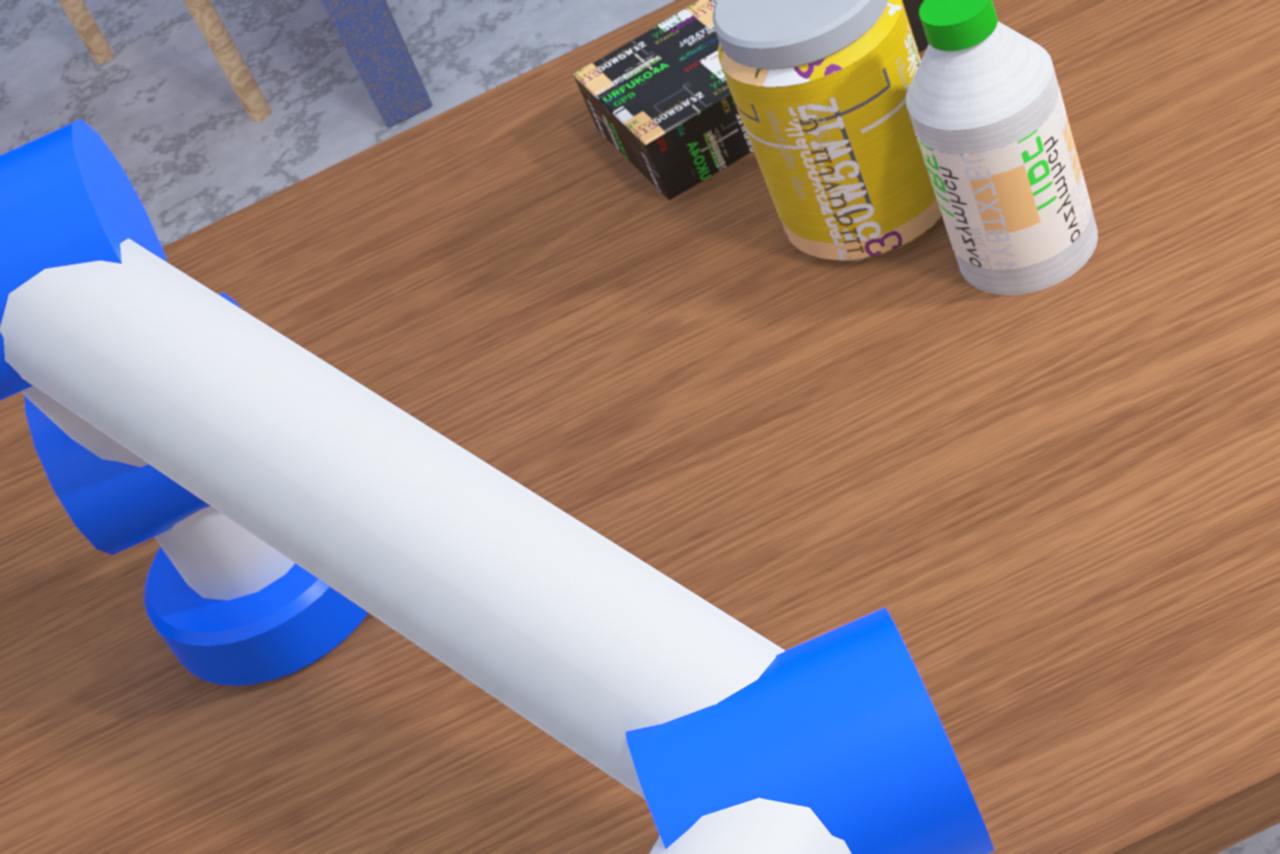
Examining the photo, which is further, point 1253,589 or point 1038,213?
point 1038,213

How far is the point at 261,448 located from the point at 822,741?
0.214 metres

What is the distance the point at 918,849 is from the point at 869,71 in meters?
0.420

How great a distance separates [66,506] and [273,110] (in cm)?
185.0

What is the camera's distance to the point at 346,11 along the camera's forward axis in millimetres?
2460

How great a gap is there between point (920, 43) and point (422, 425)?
19.14 inches

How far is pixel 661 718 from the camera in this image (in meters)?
0.670

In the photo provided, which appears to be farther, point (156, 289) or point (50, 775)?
point (50, 775)

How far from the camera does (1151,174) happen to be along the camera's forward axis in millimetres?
1005

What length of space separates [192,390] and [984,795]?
31.1cm

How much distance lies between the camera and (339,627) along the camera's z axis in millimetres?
957

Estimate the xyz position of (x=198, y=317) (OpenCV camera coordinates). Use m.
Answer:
(-0.151, -0.037, 0.758)

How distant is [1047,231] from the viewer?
0.956 m

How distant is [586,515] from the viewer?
0.971 meters

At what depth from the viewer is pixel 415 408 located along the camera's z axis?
1069 mm

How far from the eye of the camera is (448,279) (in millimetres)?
1138

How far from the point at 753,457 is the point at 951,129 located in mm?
163

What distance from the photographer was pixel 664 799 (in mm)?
650

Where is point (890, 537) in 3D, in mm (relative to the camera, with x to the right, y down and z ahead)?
(101, 45, 897)

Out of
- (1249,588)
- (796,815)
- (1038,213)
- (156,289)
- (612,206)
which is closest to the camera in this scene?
(796,815)

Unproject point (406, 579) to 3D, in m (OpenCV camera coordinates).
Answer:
(-0.074, 0.049, 0.708)

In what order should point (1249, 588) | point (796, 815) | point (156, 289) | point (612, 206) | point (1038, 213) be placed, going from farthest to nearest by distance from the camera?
1. point (612, 206)
2. point (1038, 213)
3. point (1249, 588)
4. point (156, 289)
5. point (796, 815)

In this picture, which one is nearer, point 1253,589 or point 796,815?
point 796,815
